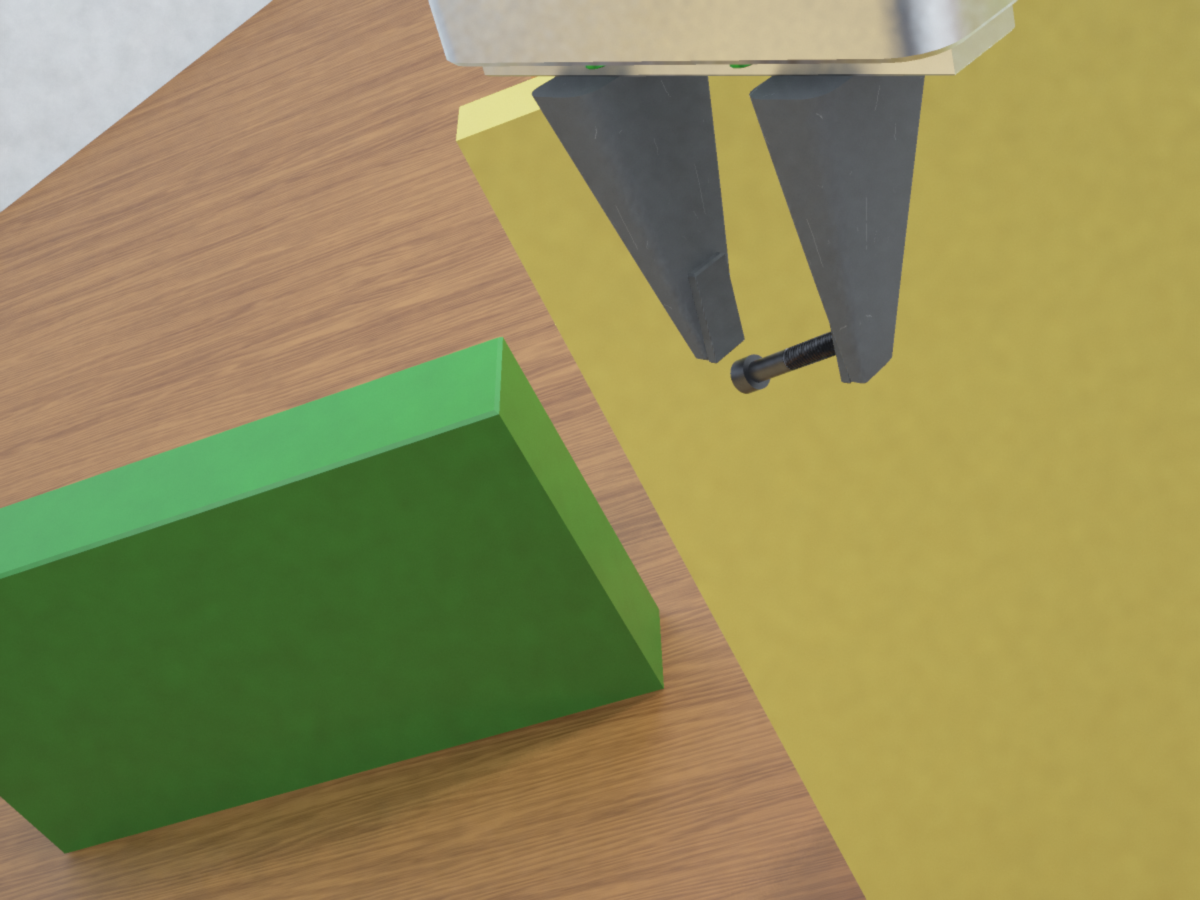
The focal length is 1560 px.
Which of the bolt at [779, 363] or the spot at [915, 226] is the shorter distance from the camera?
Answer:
The bolt at [779, 363].
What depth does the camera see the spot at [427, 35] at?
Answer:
About 3.54m.
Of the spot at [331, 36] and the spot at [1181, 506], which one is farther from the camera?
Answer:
The spot at [331, 36].
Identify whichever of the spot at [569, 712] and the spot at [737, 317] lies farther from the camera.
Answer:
The spot at [569, 712].
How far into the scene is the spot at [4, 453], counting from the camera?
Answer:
About 2.94m.
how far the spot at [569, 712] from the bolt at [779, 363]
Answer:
About 1.62m.
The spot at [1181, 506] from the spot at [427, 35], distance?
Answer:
About 3.19m.
